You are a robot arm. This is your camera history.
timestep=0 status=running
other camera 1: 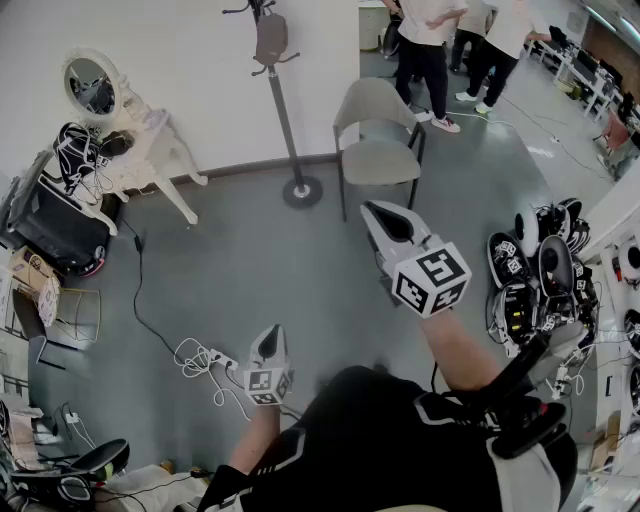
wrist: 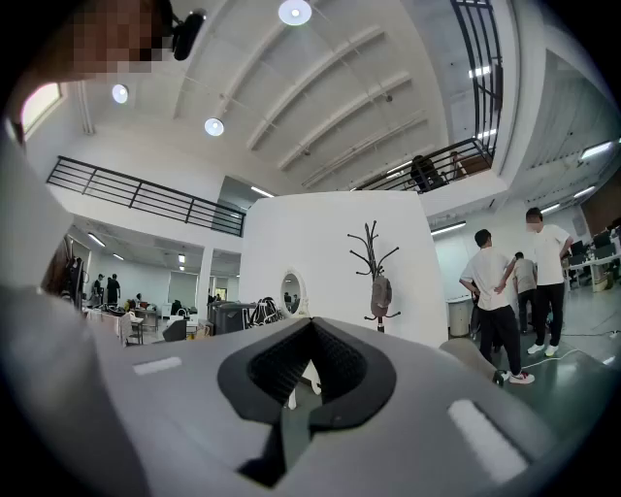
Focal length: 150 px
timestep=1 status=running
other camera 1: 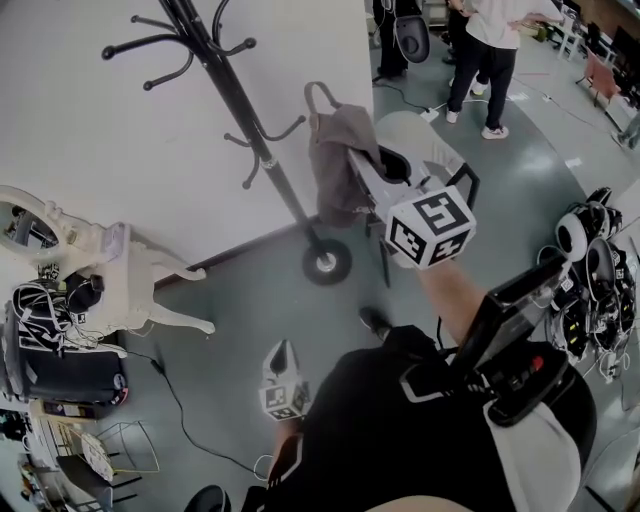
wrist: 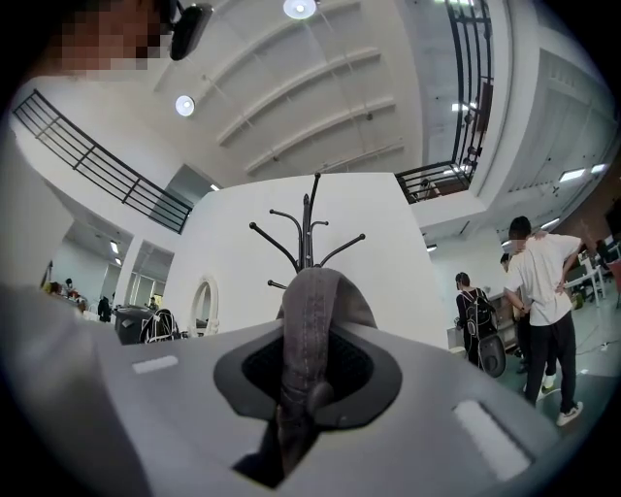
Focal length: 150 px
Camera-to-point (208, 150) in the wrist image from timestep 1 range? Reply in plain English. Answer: Approximately 389 cm.
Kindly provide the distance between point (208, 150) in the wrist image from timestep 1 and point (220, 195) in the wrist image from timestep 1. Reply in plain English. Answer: ~353 cm
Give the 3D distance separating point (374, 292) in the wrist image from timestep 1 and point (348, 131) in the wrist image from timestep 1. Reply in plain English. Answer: Estimated: 533 cm.
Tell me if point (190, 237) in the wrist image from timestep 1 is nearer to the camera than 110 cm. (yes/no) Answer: no
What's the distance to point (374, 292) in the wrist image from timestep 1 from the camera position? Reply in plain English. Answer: It's roughly 60 cm from the lens.
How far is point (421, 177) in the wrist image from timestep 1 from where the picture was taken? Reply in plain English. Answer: Somewhere near 244 cm.
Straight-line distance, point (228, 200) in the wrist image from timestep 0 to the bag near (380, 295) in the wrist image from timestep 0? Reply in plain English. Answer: I'd say 676 cm.
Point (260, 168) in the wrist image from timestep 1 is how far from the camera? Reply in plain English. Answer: It's roughly 525 cm from the lens.
